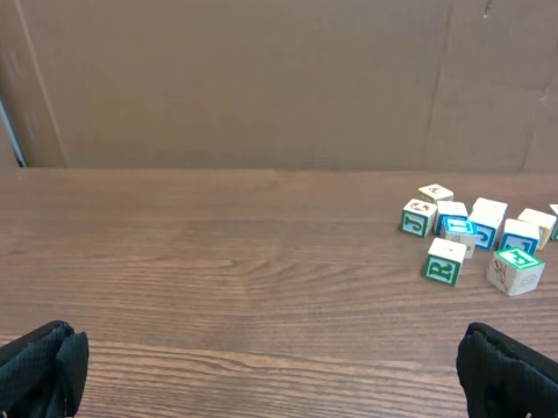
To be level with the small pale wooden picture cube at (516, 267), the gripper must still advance 20.3 cm.
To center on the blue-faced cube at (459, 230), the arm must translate right.
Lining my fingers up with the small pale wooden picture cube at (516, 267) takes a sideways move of 22.8 cm right.
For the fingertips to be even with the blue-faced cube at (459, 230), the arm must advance 26.4 cm.
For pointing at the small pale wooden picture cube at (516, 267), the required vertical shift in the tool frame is down.
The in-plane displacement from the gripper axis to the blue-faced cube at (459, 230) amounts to 20.6 cm right and 11.5 cm down.
